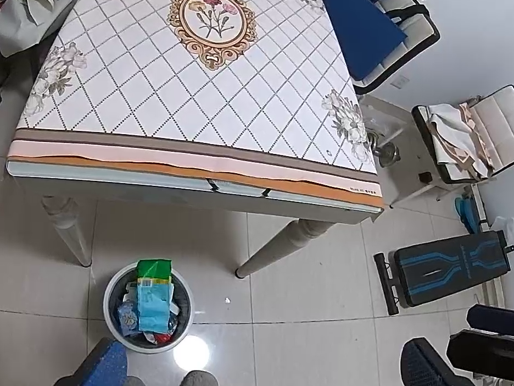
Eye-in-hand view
Input: how far the green packet at [154, 268] from the round white trash bin at [110, 308]
1: 3.3 inches 2: 6.5 inches
Output: 2
Input: Tell me the distance between the table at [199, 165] and the light blue packet at [154, 305].
1: 18.8 inches 2: 11.8 inches
Output: 1
Input: What's the actual width across the light blue packet at [154, 305]?
1: 3.9 inches 2: 5.8 inches
Output: 1
